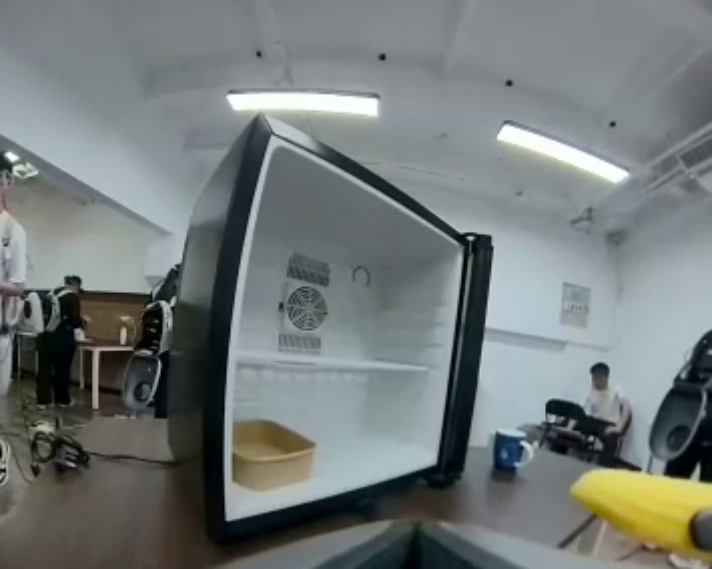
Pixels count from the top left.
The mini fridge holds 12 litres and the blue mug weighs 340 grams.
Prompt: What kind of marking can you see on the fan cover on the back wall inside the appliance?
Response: A round grille of curved slots

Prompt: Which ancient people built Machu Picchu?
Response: The Inca

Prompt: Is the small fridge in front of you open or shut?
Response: Open

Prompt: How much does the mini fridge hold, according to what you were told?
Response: The mini fridge holds 12 litres.

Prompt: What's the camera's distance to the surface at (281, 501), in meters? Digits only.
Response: 0.31

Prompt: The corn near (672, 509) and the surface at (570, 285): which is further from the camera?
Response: surface at (570, 285)

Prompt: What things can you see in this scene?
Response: Mini fridge, tan container, blue mug, yellow object, tables, people, ceiling lights

